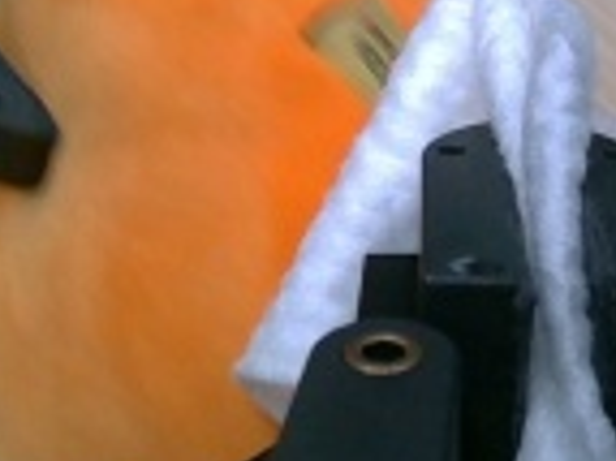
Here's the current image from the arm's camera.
how far away is the surface at (579, 432) from the camera in this shot
=> 0.078 m.
Which one is more distant from the lens: the surface at (152, 381) or the surface at (32, 333)?
=> The surface at (32, 333).
What's nearer the camera in this picture, the surface at (28, 299) or the surface at (101, 454)?
=> The surface at (101, 454).
i need the depth for the surface at (566, 152)
=> 0.094 m.
